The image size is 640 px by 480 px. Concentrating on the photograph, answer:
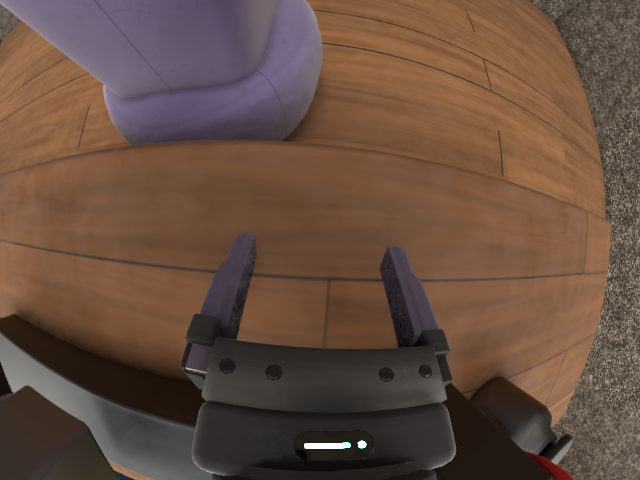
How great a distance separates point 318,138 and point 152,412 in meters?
0.51

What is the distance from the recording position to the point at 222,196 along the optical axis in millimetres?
181

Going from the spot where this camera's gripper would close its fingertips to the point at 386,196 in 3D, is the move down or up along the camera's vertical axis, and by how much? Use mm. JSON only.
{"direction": "up", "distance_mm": 42}

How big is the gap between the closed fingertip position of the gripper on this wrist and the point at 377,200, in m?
0.09

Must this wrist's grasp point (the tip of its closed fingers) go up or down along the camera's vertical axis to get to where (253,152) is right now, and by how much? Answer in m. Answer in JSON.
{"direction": "up", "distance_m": 0.076}

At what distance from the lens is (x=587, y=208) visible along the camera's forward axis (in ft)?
1.99

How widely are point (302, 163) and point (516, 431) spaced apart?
33.4cm

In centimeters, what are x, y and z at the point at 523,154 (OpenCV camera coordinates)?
(63.5, -26.7, 54.6)

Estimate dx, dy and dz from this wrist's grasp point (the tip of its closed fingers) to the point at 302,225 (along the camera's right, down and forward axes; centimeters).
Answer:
(-1.4, -1.8, 5.8)

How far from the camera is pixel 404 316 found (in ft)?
0.32

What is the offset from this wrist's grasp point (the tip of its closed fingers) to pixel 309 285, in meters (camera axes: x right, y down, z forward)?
(-0.009, 0.029, 0.060)

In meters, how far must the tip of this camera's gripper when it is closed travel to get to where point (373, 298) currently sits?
0.09

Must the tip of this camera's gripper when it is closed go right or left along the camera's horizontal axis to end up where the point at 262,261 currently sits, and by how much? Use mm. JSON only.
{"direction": "left", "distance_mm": 45}

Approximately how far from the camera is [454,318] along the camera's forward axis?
0.678 feet

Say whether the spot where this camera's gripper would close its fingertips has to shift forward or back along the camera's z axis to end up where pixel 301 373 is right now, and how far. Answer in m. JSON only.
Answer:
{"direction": "back", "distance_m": 0.071}

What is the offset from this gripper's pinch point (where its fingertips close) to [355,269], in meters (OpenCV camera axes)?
(0.028, 0.017, 0.064)

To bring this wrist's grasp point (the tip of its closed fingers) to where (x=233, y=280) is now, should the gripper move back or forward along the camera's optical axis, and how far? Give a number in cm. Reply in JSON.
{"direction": "back", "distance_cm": 3.4}

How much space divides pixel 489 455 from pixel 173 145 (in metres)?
0.32

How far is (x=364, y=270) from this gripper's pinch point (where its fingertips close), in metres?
0.08

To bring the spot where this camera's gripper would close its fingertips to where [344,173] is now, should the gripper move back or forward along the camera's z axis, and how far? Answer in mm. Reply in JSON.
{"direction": "forward", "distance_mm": 60}
